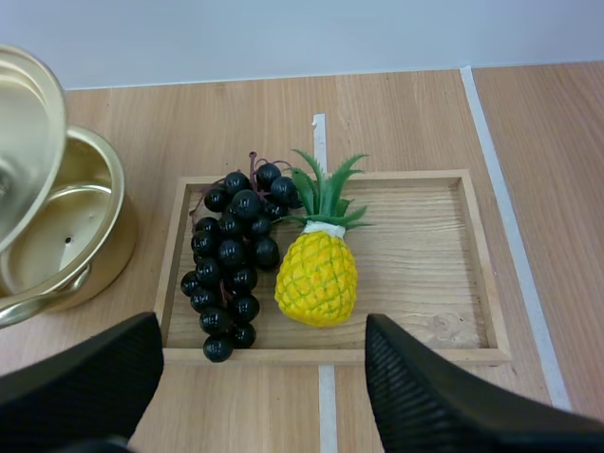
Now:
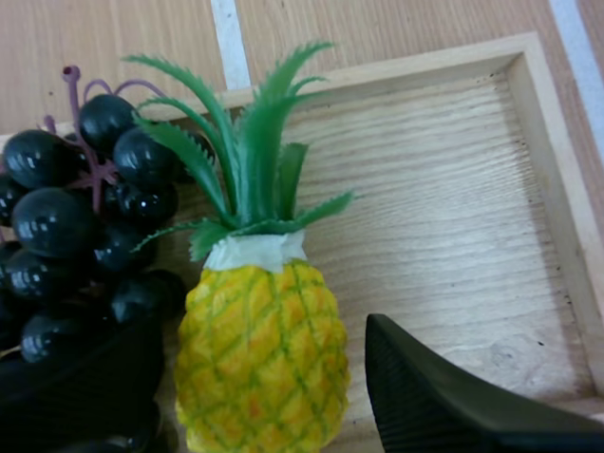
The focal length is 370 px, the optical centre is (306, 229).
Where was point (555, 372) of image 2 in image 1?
[467, 336]
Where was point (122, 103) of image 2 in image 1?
[276, 167]
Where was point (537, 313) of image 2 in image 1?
[461, 304]
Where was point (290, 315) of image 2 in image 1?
[335, 252]
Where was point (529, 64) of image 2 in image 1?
[463, 183]
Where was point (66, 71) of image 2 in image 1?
[251, 153]
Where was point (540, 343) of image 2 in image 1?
[461, 319]
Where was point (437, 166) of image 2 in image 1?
[415, 224]
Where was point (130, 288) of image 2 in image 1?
[264, 240]
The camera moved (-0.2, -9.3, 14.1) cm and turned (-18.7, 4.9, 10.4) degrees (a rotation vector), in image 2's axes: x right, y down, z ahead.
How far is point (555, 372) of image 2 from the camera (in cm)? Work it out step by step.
In image 1: (467, 336)
Lens distortion: small
Without the rotation = (467, 336) rotated by (18.7, -4.9, -10.4) degrees = (432, 186)
Parallax in y = 186 - 372 = -186 px
Pixels from centre = 186 - 229 = -43 px
Depth = (focal length * move down - pixels from centre * move ahead) / parallax = (370 * (-9.3) - (-43) * 14.1) / (-186) = (-3441 - (-606.3)) / (-186) = -2834.7 / (-186) = 15.2 cm
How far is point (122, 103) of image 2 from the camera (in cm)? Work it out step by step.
In image 1: (276, 167)
Lens distortion: small
Without the rotation = (276, 167) rotated by (18.7, -4.9, -10.4) degrees = (214, 40)
Parallax in x = 214 - 122 = 92 px
Pixels from centre = 214 - 306 = -92 px
Depth = (focal length * move right - pixels from centre * move ahead) / parallax = (370 * (-0.2) - (-92) * 14.1) / 92 = (-74 - (-1297.2)) / 92 = 1223.2 / 92 = 13.3 cm
